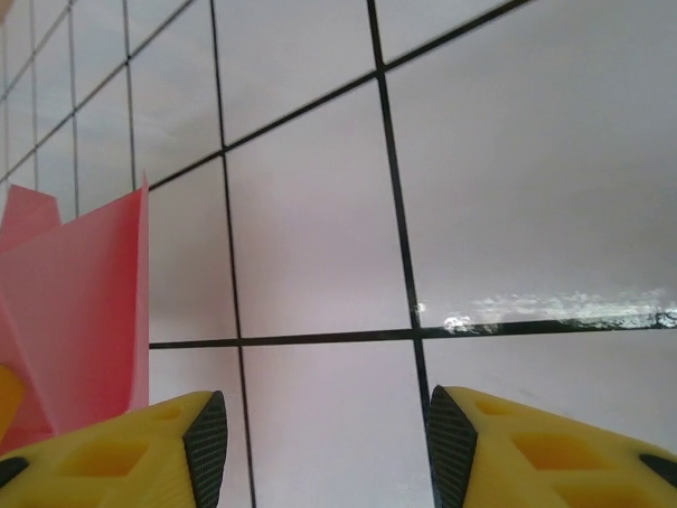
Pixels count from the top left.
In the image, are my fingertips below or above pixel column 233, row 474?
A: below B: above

B: above

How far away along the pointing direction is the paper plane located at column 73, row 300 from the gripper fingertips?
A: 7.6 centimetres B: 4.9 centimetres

A: 7.6 centimetres

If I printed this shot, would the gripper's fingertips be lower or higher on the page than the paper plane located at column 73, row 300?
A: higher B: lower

B: lower

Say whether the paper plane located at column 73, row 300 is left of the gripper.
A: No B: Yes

B: Yes

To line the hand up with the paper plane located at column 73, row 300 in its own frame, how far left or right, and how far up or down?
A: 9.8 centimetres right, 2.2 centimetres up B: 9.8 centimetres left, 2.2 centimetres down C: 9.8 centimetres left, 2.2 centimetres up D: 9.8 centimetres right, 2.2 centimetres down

B: 9.8 centimetres left, 2.2 centimetres down

